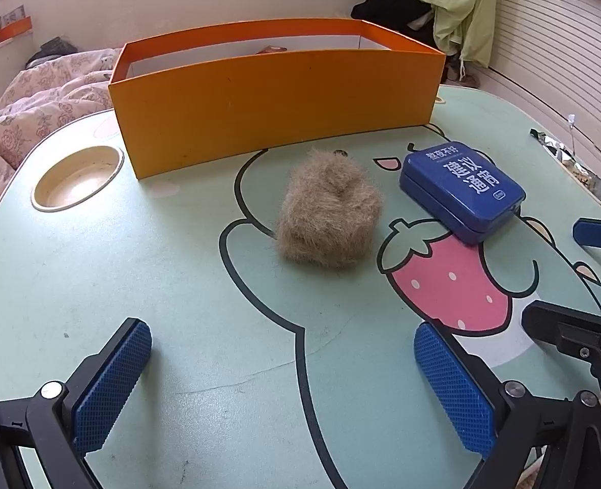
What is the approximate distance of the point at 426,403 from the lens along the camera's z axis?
0.10 meters

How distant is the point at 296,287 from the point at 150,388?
2.87 inches

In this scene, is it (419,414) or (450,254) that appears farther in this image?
(450,254)

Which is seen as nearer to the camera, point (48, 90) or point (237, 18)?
point (48, 90)

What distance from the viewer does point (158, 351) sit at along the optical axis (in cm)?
10.8

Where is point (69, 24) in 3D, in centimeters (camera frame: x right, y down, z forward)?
(-99.1, -95.5, 81.9)

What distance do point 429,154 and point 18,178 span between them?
327mm

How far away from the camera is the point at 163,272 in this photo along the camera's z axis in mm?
134

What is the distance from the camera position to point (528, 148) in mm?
249

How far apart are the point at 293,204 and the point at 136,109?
0.10 metres

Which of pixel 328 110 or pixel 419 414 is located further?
pixel 328 110

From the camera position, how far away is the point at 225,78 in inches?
5.89

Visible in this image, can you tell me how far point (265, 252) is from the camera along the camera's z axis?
5.74 inches

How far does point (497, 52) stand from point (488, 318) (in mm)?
1188

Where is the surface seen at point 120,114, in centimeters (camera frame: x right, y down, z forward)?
(-9.7, -7.0, 13.9)

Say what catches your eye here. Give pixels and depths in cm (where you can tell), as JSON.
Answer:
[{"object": "closed blue tin", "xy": [461, 189], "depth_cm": 15.1}, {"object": "mint cartoon table", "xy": [160, 298], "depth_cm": 12.5}, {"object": "silver snack wrapper", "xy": [573, 161]}, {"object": "tan fluffy ball", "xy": [328, 217], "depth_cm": 12.1}, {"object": "open orange box", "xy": [277, 105], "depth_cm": 17.6}]

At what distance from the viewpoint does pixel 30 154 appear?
8.42 inches

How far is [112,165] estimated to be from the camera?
200mm
